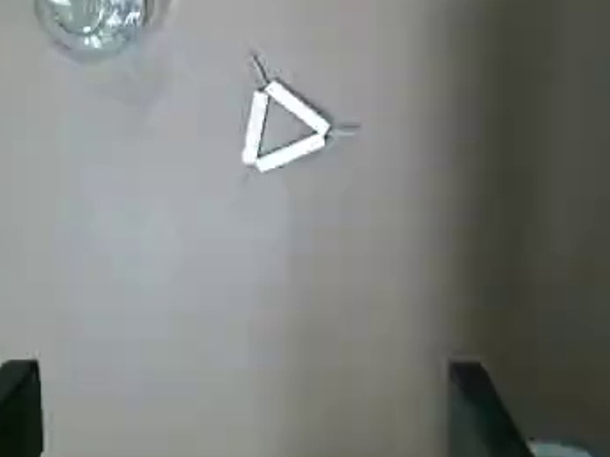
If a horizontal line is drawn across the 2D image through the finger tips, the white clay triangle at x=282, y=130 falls above it.
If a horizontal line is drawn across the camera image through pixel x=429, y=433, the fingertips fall above it.
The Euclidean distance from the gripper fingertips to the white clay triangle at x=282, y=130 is 38.2 centimeters.
